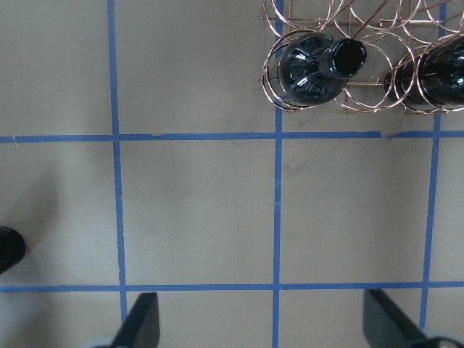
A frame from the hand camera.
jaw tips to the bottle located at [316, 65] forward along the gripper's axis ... 17.0 cm
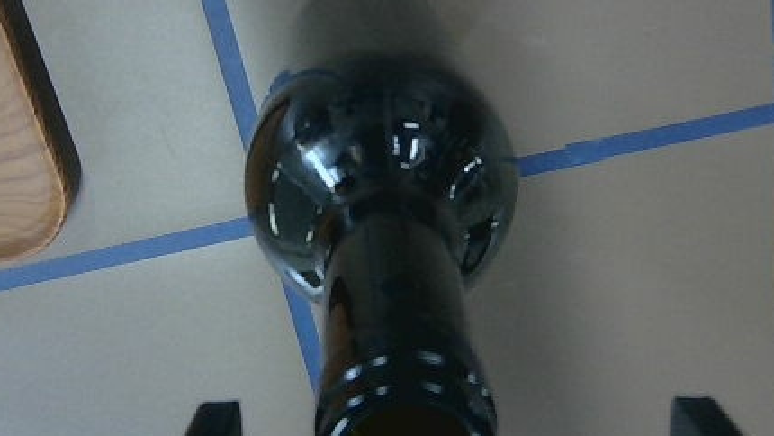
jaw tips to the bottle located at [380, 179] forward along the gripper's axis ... 3.8 cm
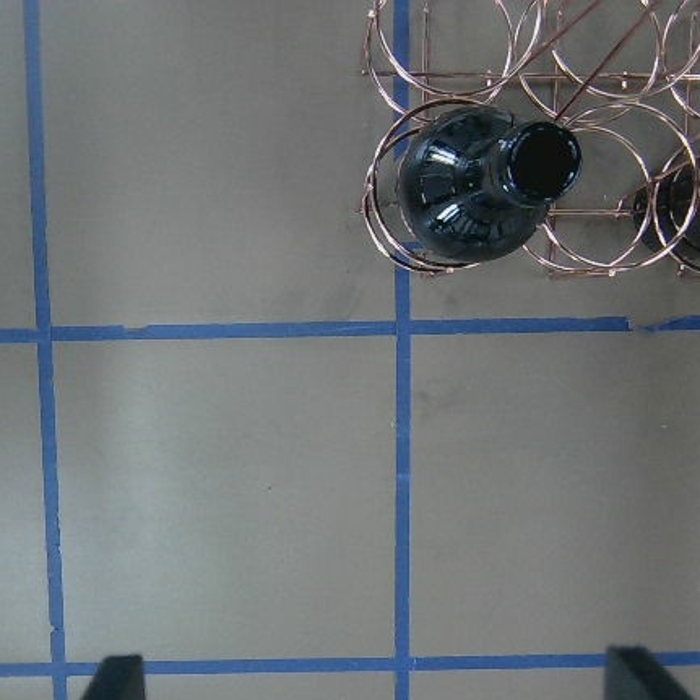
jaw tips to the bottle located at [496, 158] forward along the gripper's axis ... 11.8 cm
